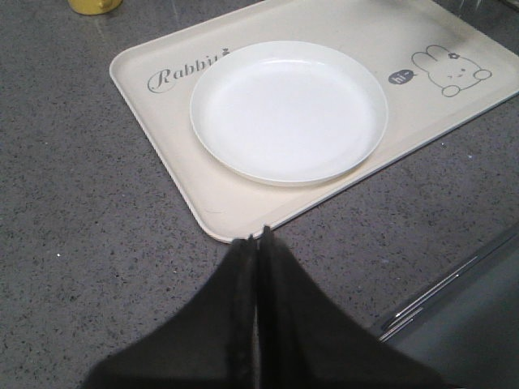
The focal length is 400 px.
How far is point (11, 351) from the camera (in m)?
0.27
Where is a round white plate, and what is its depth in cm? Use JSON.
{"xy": [287, 113], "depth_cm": 38.7}
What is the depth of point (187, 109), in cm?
39.6
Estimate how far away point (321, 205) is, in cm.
33.1
